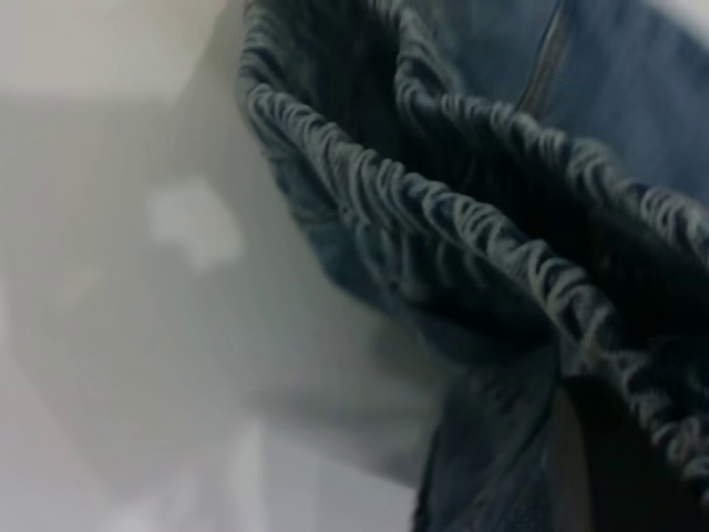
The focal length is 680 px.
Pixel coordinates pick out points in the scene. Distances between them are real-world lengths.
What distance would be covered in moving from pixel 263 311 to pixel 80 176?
7.0 centimetres

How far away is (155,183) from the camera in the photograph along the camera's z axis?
0.695ft

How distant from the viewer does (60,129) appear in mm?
201

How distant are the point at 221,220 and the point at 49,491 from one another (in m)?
0.10

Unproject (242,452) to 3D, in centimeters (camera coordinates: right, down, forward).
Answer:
(-4.0, 5.9, 22.6)

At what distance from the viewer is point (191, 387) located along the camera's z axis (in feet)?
0.72

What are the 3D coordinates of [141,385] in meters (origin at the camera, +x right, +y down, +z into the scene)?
(-0.068, 0.035, 0.212)

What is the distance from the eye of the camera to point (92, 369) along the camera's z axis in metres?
0.20

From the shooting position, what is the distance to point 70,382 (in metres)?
0.20

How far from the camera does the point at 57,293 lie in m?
0.20

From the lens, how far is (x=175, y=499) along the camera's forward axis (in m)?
0.22

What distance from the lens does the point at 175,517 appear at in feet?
0.71

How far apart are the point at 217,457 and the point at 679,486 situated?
160 mm

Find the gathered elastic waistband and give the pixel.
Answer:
(465, 210)

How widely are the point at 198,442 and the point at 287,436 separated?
0.099 ft
